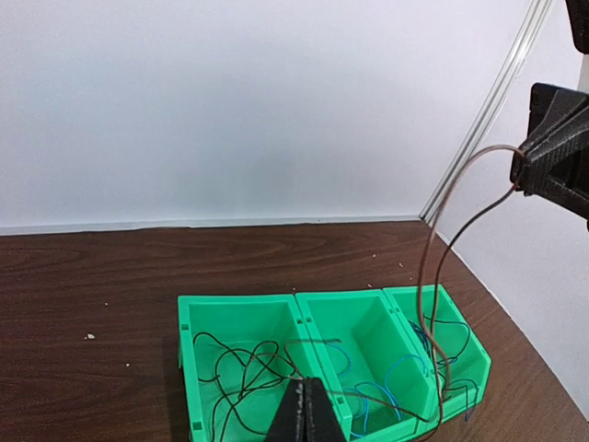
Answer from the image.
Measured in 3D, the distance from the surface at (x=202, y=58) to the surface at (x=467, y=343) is 20.2 in.
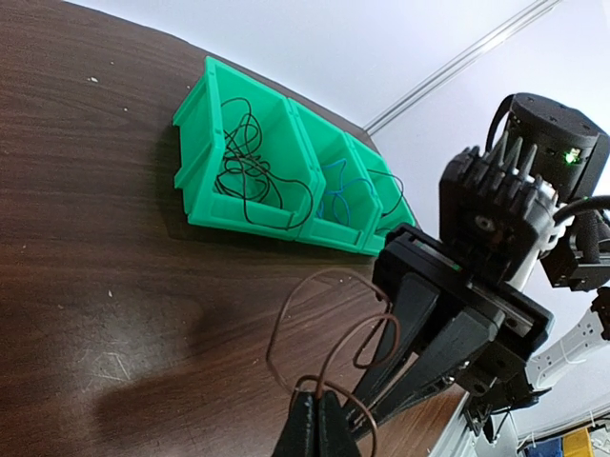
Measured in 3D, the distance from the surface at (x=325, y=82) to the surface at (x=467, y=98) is 16.0 in.
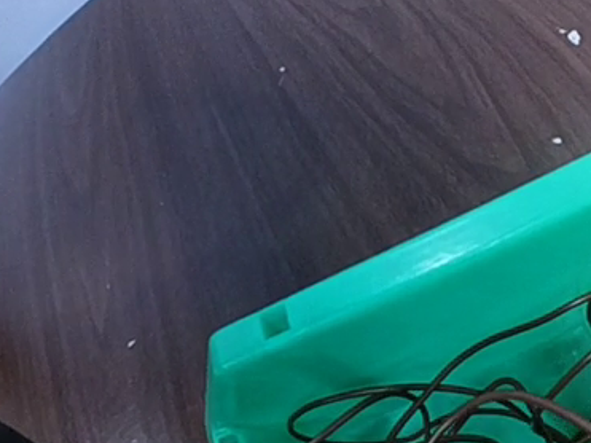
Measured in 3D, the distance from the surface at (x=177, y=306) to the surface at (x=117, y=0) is 12.3 in.
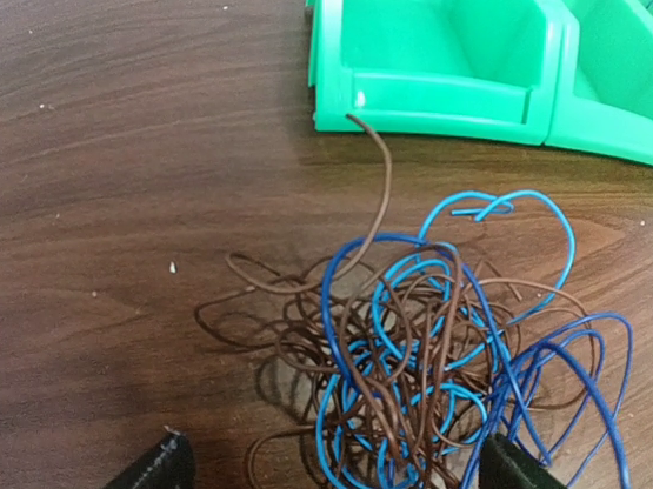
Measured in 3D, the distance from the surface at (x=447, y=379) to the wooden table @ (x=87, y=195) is 7.4 in.
